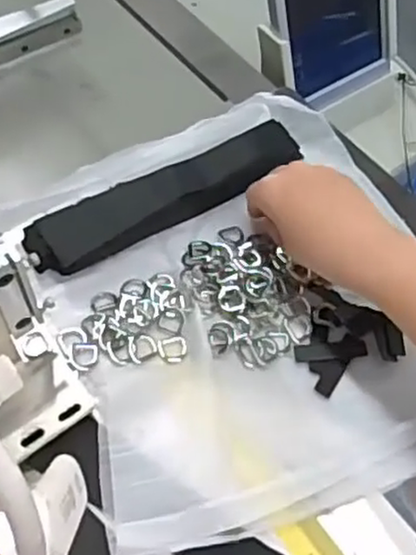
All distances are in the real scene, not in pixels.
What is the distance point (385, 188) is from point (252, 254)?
131 millimetres

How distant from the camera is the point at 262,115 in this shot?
55.0cm

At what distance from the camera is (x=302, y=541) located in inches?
16.31

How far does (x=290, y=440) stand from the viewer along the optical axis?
0.45m

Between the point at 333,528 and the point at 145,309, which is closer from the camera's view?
the point at 333,528

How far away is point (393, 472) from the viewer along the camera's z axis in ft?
1.42

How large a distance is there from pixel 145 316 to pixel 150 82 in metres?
0.25

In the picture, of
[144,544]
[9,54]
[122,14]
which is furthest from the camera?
[122,14]

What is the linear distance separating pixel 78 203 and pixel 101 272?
54mm

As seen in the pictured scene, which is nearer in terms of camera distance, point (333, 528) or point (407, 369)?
point (333, 528)

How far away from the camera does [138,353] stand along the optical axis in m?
0.47

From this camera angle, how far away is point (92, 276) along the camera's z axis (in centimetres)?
49.9

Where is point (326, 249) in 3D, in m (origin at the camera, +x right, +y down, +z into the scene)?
(0.074, -0.017, 0.425)

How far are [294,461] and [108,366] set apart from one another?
0.444 feet

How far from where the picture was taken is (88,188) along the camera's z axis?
20.24 inches

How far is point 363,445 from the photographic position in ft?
1.45

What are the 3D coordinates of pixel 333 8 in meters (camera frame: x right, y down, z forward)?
(0.125, -0.270, 0.657)

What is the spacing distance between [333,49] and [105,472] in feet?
1.57

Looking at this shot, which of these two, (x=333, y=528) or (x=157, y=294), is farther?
(x=157, y=294)

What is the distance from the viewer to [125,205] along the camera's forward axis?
0.51m

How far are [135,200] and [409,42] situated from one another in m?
1.77

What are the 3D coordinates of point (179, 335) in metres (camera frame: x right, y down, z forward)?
(-0.019, 0.039, 0.476)

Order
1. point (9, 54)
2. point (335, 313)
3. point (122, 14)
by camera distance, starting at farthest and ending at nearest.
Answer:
point (122, 14) > point (9, 54) > point (335, 313)
